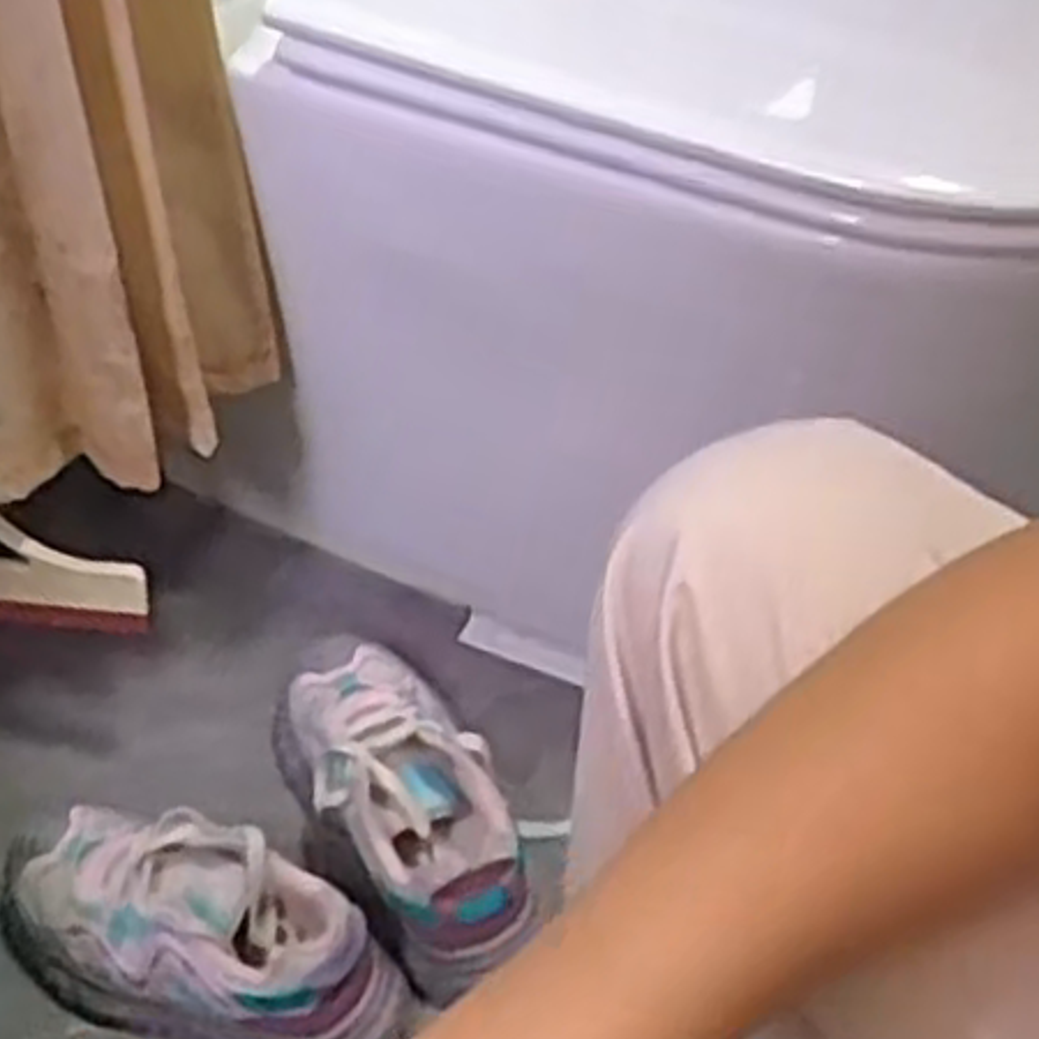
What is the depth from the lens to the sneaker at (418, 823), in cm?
85.2
